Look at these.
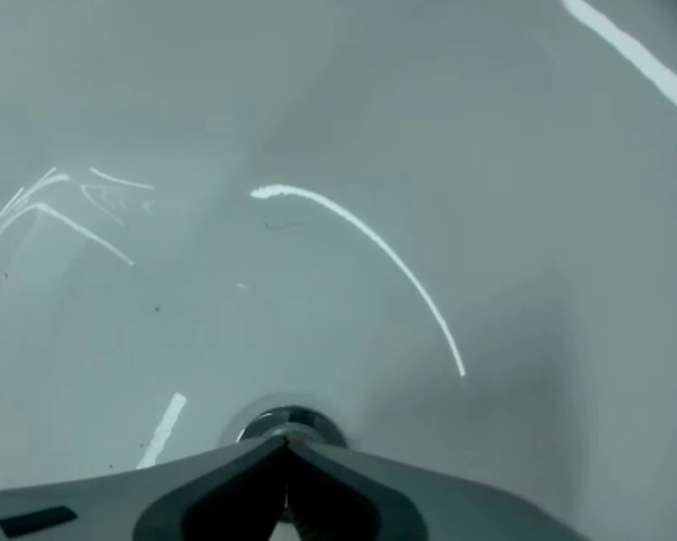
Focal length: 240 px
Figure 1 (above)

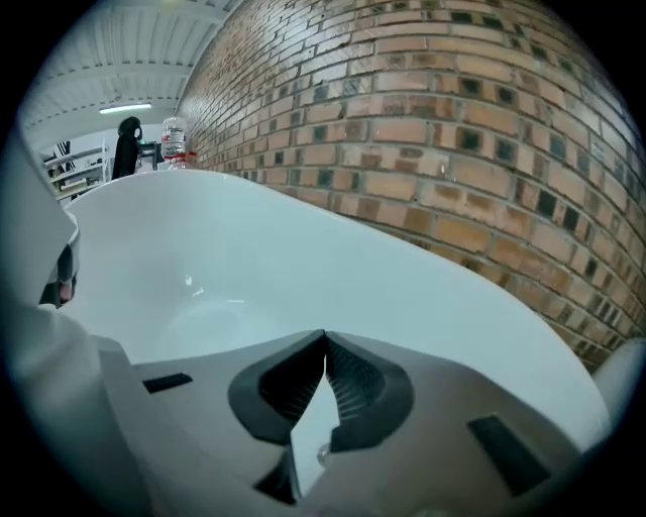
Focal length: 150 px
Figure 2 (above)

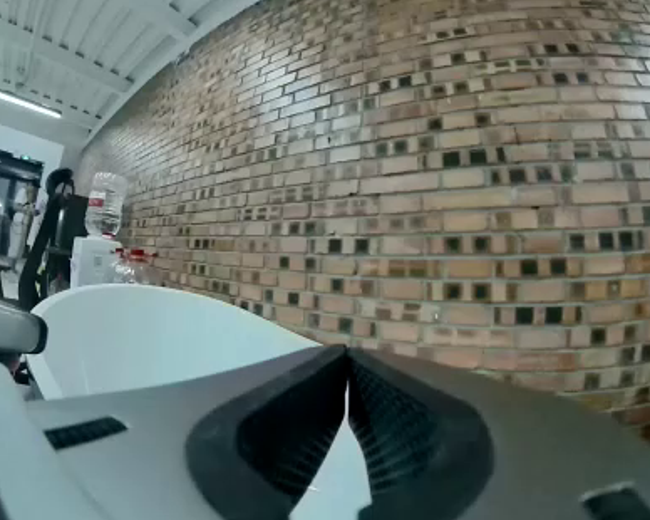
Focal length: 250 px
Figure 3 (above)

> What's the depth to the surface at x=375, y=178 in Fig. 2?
29.9 centimeters
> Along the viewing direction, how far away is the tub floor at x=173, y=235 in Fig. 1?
15.7 centimeters
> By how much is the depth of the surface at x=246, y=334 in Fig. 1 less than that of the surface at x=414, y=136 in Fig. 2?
8.6 centimeters
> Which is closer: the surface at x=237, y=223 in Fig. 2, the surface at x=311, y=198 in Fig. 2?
the surface at x=311, y=198 in Fig. 2
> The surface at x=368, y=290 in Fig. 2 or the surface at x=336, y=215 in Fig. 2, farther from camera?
the surface at x=336, y=215 in Fig. 2
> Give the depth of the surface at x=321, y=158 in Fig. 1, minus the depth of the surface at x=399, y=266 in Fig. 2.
-8.7 centimeters
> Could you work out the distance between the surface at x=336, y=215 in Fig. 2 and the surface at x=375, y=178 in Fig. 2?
12.3 centimeters
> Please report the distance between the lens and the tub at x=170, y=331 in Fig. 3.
80.3 centimeters
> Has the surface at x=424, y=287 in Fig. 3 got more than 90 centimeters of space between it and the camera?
no
